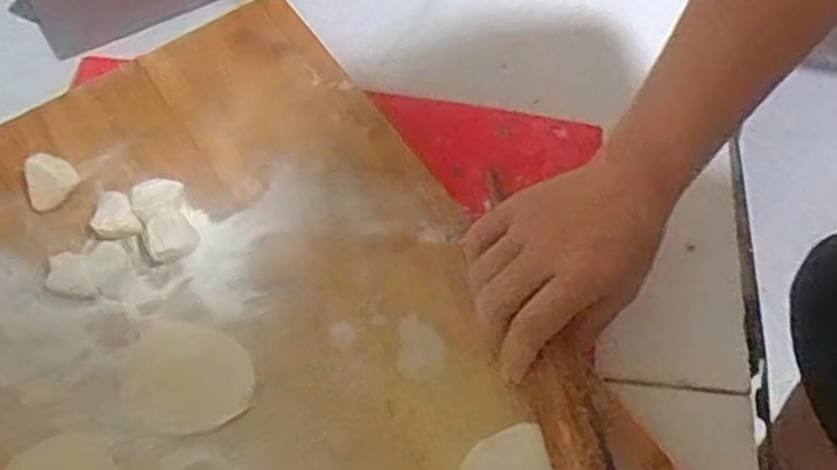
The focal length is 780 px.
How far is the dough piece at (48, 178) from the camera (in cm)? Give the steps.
Endpoints: (43, 152), (43, 212)
Physical size ≈ 3.6 cm
Size in pixels = 212 − 152 = 60 px
Depth = focal length × physical size ÷ size in pixels = 780 × 3.6 ÷ 60 = 46.8 cm
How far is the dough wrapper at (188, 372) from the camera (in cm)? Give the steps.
Endpoints: (120, 378), (256, 378)
Physical size ≈ 7.5 cm
Size in pixels = 256 − 120 = 136 px
Depth = focal length × physical size ÷ size in pixels = 780 × 7.5 ÷ 136 = 43.0 cm
